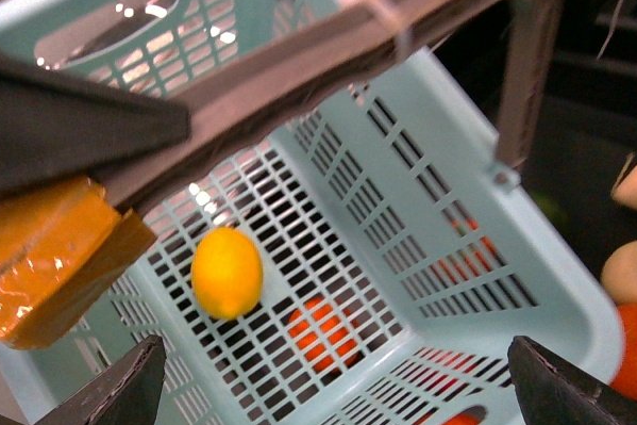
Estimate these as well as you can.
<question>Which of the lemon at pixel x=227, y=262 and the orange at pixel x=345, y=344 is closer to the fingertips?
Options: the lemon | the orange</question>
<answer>the lemon</answer>
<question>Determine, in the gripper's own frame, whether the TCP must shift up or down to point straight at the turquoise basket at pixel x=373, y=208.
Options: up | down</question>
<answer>down</answer>
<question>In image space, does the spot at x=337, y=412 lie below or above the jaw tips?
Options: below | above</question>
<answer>below</answer>
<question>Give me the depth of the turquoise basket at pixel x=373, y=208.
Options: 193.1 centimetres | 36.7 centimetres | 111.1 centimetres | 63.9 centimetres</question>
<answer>36.7 centimetres</answer>
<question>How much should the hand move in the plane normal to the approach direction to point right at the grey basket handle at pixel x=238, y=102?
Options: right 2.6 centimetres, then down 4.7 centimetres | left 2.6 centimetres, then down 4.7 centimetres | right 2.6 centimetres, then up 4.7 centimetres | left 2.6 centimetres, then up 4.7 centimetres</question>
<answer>left 2.6 centimetres, then up 4.7 centimetres</answer>
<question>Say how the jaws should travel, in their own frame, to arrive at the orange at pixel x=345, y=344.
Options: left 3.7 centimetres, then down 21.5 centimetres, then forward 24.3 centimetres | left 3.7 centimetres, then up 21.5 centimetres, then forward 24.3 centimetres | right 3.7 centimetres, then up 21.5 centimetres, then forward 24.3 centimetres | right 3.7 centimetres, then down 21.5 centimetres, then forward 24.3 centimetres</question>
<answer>right 3.7 centimetres, then down 21.5 centimetres, then forward 24.3 centimetres</answer>
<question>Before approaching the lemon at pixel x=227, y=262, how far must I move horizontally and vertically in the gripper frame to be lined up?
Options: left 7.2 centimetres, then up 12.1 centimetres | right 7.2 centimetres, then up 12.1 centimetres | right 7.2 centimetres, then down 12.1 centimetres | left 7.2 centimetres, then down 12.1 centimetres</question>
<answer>left 7.2 centimetres, then down 12.1 centimetres</answer>
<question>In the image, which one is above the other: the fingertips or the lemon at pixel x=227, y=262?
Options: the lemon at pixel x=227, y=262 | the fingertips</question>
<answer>the lemon at pixel x=227, y=262</answer>
